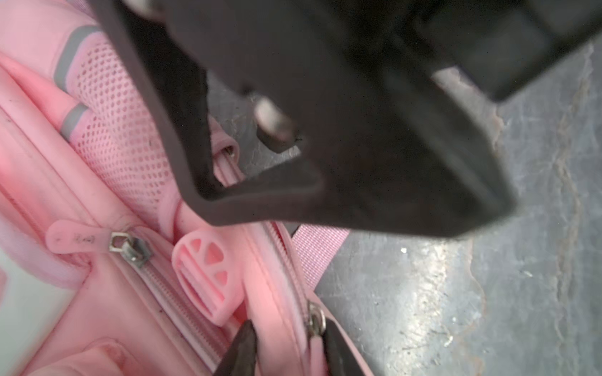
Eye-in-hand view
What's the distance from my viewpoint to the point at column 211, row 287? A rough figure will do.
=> Approx. 88 mm.
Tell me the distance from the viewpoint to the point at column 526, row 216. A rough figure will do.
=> Approx. 133 mm.
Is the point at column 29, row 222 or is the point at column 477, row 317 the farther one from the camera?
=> The point at column 477, row 317.
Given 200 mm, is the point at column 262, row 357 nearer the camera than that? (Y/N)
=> Y.
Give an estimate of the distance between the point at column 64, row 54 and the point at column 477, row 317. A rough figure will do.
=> Approx. 237 mm.
